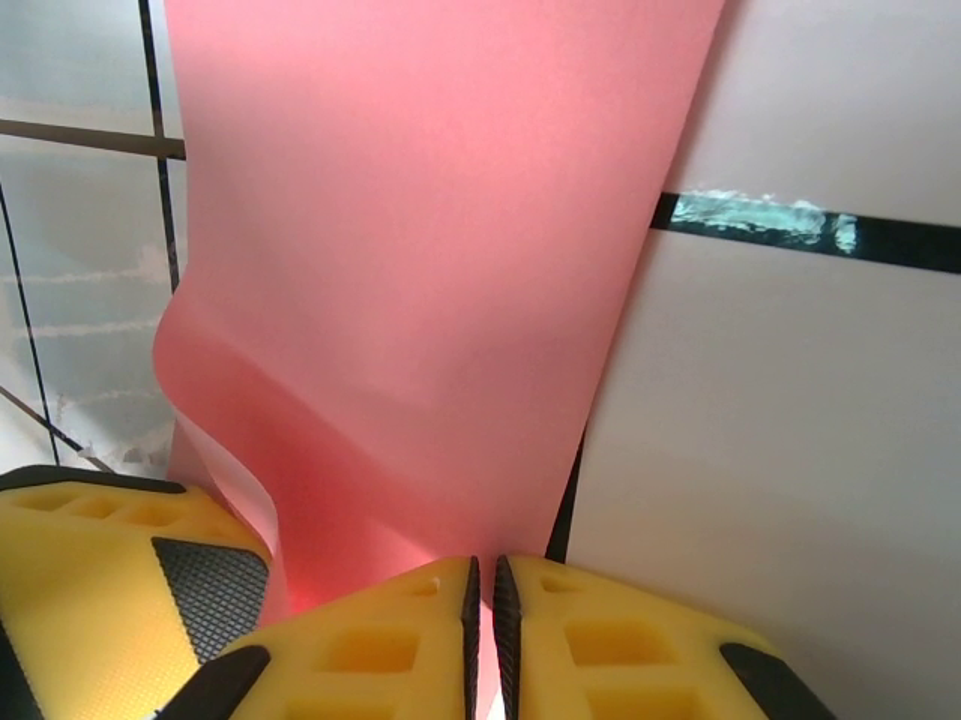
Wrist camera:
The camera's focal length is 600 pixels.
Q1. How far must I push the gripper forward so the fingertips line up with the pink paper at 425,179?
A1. 1.7 cm

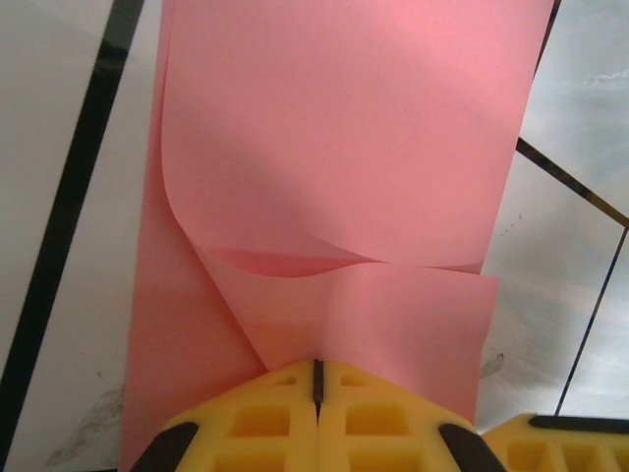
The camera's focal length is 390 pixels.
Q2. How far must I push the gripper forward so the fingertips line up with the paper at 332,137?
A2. 1.5 cm

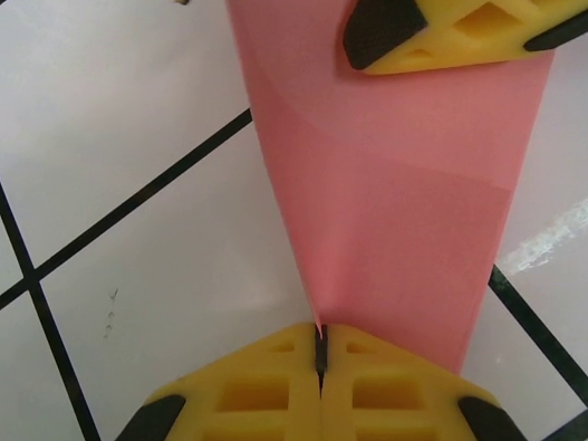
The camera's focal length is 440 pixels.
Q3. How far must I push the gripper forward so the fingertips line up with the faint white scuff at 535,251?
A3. 1.0 cm

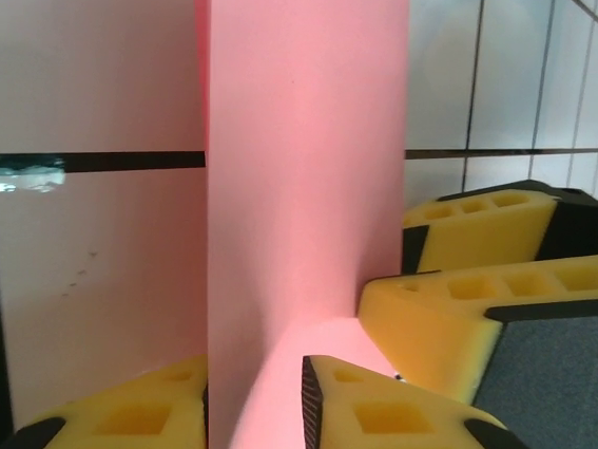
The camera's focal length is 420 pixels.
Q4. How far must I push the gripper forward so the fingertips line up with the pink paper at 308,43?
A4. 4.6 cm

